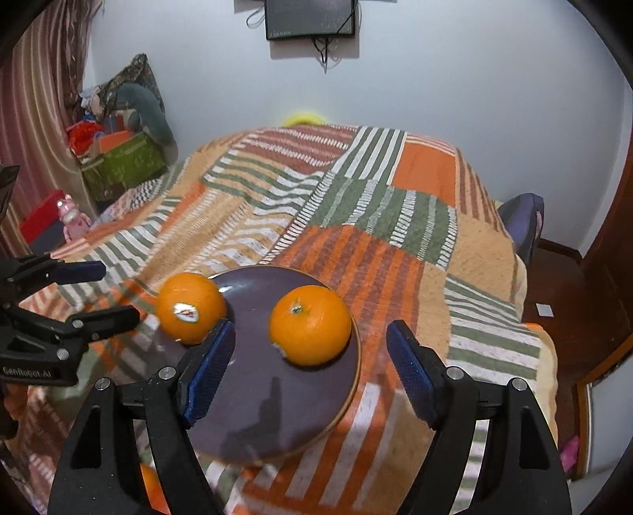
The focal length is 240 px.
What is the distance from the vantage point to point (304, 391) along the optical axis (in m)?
0.169

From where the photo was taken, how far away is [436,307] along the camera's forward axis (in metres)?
0.227

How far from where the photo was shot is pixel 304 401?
0.162 metres

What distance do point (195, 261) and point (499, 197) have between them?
4.823ft

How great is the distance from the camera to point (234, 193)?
361 millimetres

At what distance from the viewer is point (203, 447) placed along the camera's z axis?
13.0 cm

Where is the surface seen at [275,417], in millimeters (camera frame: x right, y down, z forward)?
(-25, 116, 155)

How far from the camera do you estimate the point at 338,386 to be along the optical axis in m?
0.162

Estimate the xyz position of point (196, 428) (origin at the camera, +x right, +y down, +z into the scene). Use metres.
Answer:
(-0.089, 0.130, 0.145)

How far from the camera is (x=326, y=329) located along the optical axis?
0.166 m

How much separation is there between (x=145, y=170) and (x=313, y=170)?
135.7 cm

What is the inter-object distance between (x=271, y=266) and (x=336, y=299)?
0.331 feet

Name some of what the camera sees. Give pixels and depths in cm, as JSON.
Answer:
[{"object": "patchwork-quilted bed", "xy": [356, 222], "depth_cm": 29.5}]

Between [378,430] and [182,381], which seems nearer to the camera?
[182,381]

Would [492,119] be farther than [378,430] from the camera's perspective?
Yes

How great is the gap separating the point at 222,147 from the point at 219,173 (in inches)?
3.28

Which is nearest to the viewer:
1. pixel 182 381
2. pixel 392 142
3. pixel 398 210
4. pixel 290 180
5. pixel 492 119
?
pixel 182 381

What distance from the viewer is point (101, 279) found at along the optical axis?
0.538 ft
